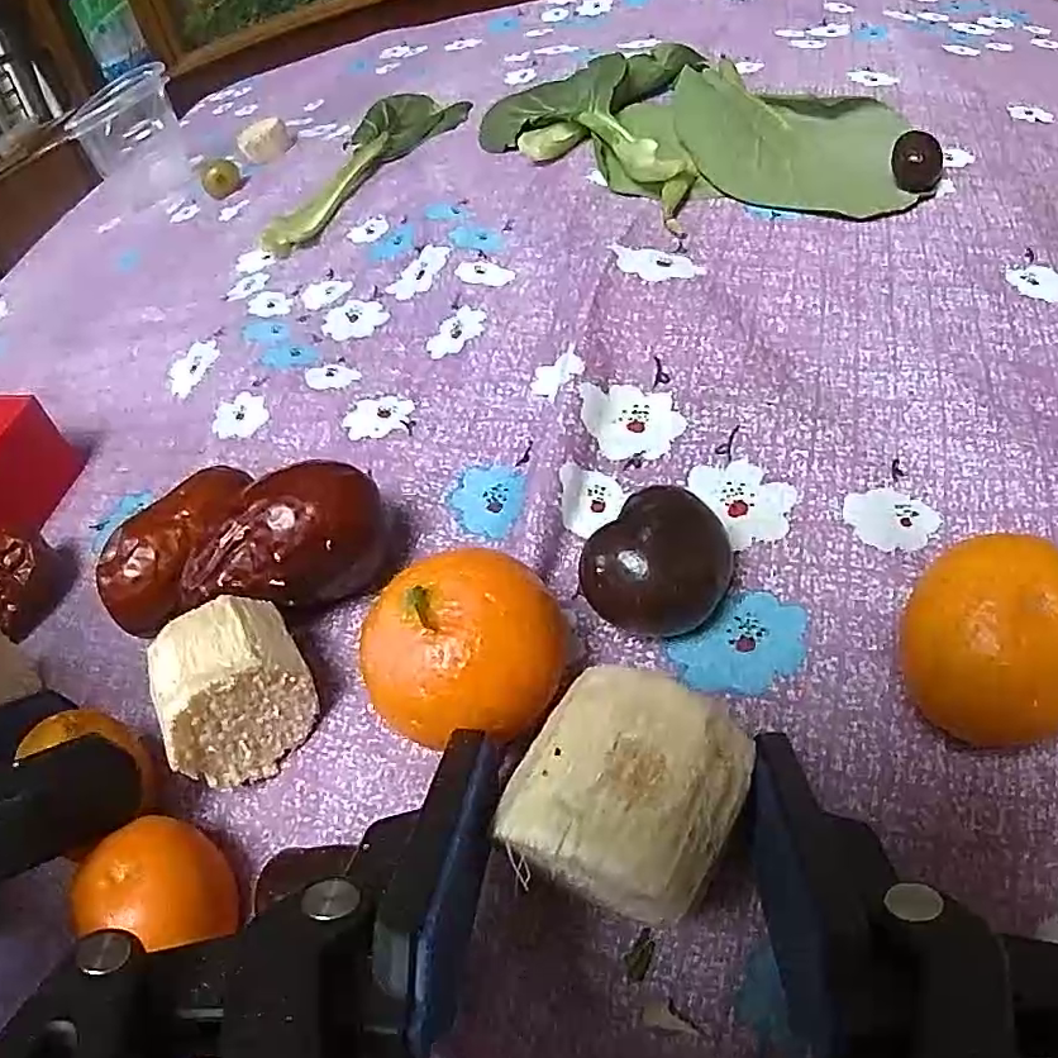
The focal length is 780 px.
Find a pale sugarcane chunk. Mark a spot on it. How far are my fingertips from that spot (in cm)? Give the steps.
Where the fingertips would meet: at (618, 765), depth ≈ 12.9 cm
Pale sugarcane chunk: at (625, 792), depth ≈ 9.6 cm
Forward = object depth - fingertip depth = 9.6 - 12.9 = -3.3 cm
Right of the fingertips ≈ 0.1 cm
Down from the fingertips ≈ -0.6 cm
Total distance = sqrt(forward^2 + right^2 + down^2) = sqrt((-3.3)^2 + 0.1^2 + (-0.6)^2) = 3.4 cm
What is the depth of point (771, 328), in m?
0.201
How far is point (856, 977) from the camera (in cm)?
6.9
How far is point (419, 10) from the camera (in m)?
1.020
